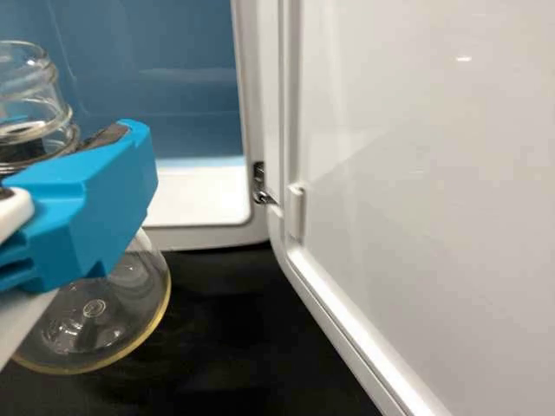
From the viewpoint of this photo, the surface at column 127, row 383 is 201 mm away.
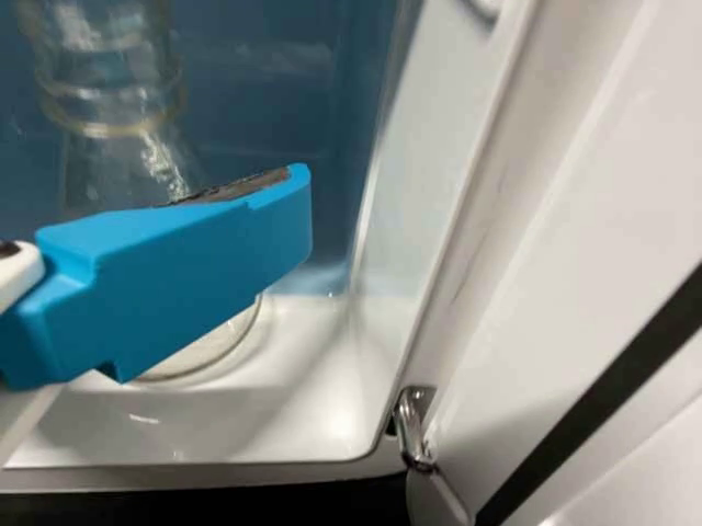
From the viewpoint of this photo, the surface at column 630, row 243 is 78 mm away.
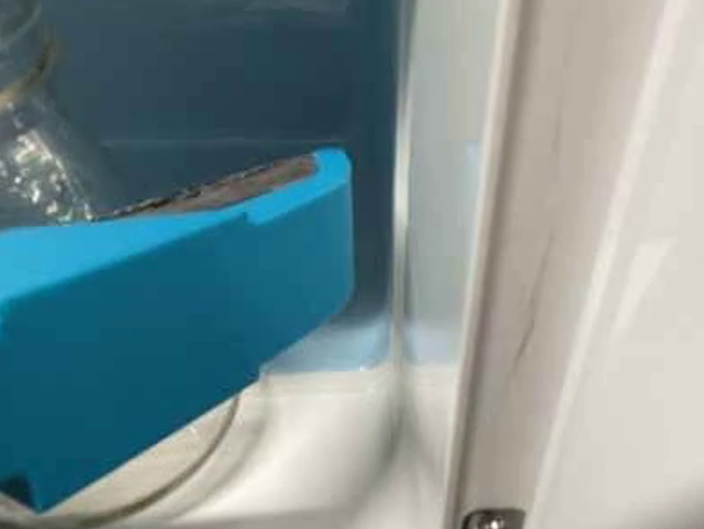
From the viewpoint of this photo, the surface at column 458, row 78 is 104 mm away.
